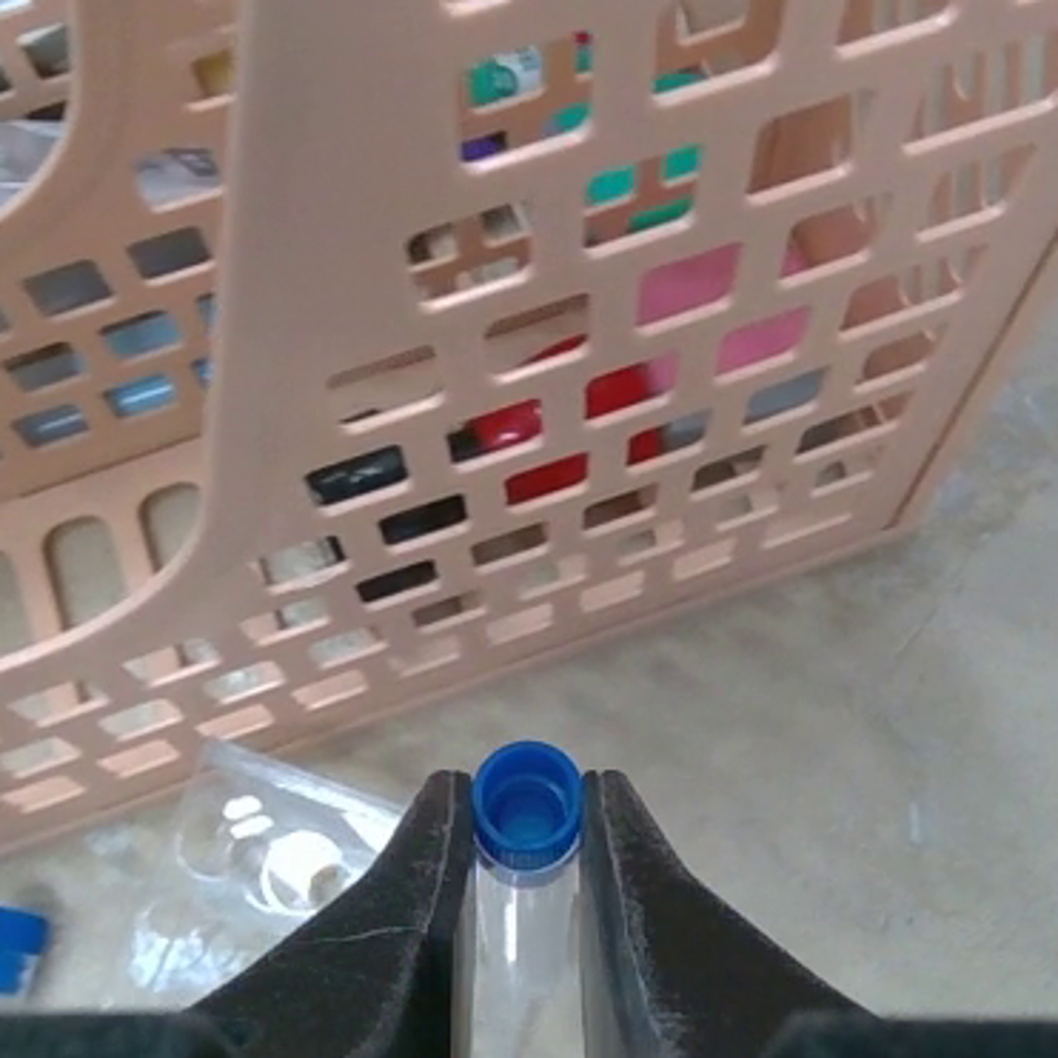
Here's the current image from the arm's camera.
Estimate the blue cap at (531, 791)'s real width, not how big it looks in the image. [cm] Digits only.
1.2

